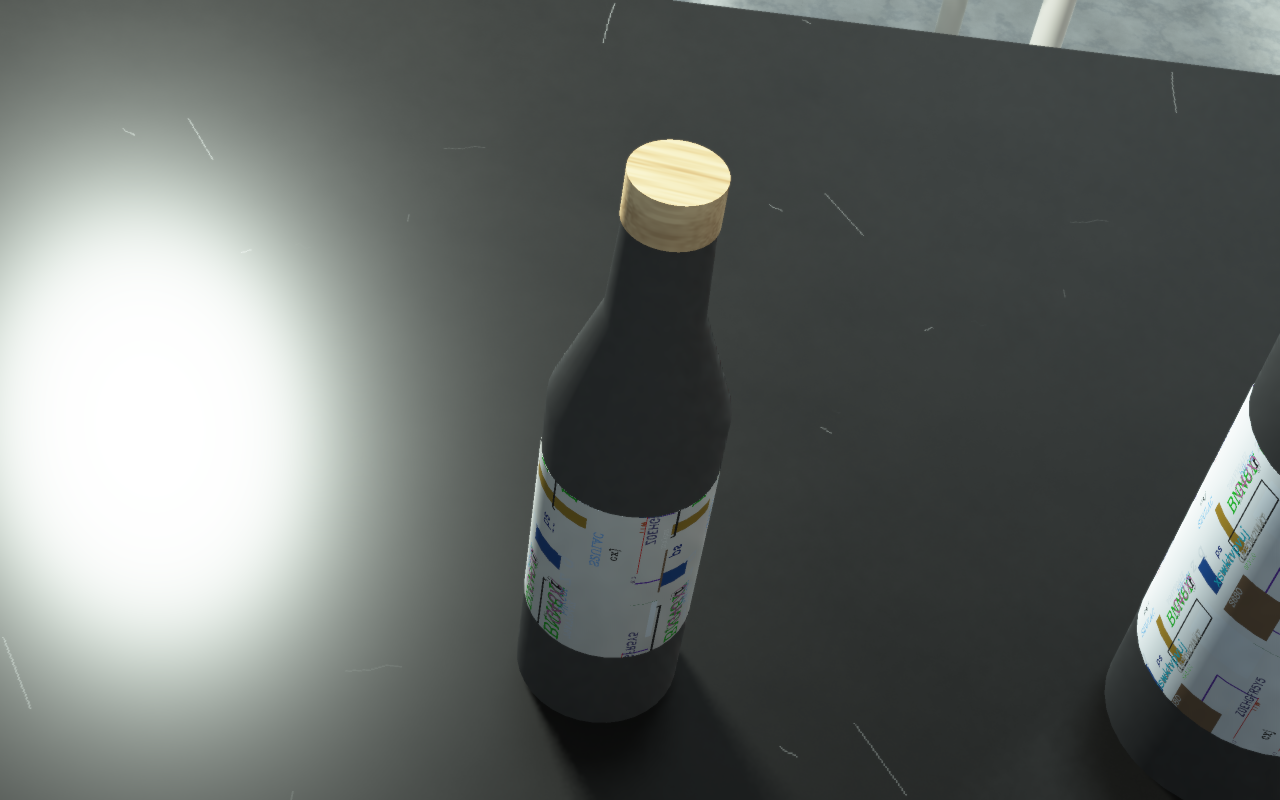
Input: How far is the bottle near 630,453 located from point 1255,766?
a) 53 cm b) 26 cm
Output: b)
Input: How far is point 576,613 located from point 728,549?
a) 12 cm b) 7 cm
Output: a)
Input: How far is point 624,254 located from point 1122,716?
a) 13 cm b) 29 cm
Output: b)
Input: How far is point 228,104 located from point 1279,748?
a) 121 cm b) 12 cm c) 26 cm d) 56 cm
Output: d)
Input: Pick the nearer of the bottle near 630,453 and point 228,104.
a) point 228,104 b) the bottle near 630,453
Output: b)
